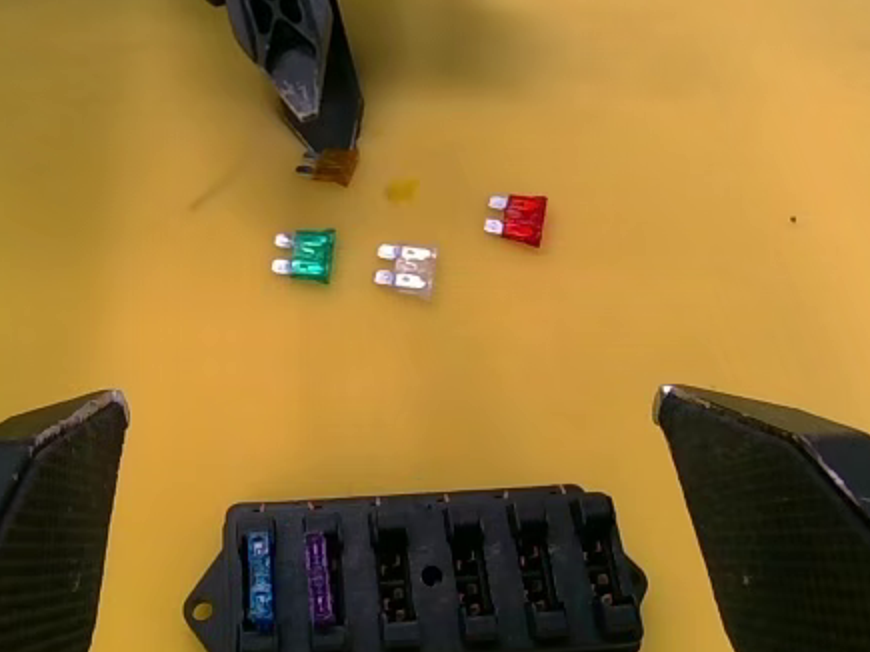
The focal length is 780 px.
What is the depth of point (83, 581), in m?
0.086
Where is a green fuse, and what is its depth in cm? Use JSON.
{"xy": [313, 247], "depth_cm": 24.1}
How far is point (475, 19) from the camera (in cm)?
30.0
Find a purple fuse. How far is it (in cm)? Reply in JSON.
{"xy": [317, 547], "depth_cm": 17.2}
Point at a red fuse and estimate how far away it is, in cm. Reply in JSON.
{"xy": [521, 221], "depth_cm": 25.1}
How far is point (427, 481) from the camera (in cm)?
21.1
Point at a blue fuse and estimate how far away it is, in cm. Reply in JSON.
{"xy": [259, 541], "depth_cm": 17.2}
